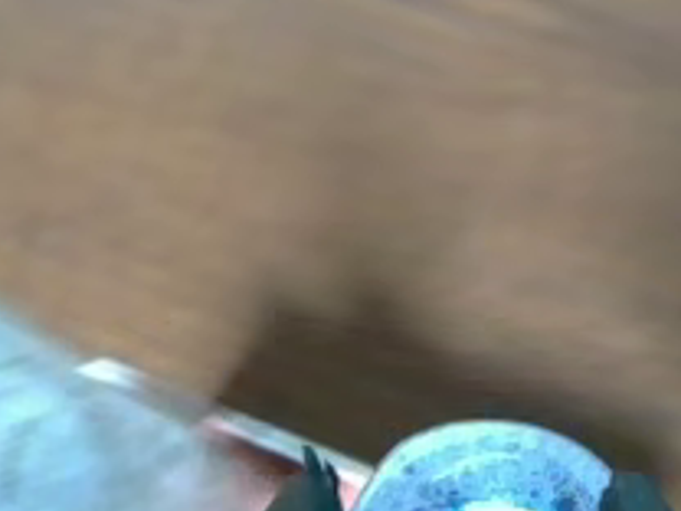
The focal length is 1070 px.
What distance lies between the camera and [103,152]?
52.0 centimetres

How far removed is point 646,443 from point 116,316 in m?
0.236

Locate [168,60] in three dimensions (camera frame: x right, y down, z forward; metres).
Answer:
(-0.082, -0.096, 0.527)

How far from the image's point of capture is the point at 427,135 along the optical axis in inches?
18.50

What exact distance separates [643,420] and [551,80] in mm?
154

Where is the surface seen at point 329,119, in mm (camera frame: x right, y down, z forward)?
(-4, -63, 488)

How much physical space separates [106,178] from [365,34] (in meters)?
0.139

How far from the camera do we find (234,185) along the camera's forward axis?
492 mm

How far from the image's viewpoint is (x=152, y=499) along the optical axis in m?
0.326

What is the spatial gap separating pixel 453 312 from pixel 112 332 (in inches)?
6.00

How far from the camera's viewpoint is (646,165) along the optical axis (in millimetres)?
433

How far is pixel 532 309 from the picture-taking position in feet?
1.409

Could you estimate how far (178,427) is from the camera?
1.134ft

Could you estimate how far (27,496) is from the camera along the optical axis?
11.11 inches

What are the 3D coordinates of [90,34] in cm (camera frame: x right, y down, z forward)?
(-12.4, -11.2, 54.7)

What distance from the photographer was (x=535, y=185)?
447mm

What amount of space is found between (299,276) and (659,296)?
0.153 meters
